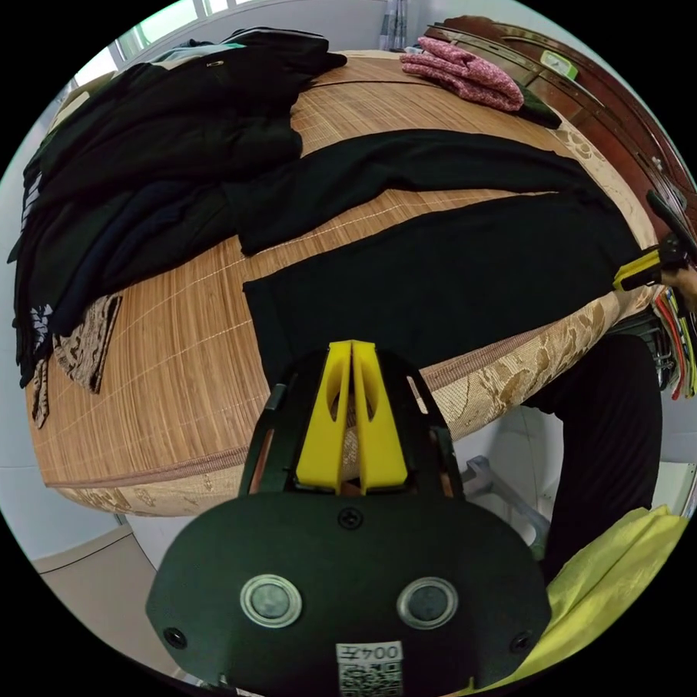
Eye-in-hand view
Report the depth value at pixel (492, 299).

approximately 0.179 m

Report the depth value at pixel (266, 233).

approximately 0.199 m

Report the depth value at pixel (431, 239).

approximately 0.194 m

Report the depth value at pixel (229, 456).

approximately 0.160 m

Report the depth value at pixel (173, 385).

approximately 0.173 m

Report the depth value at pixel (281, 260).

approximately 0.199 m

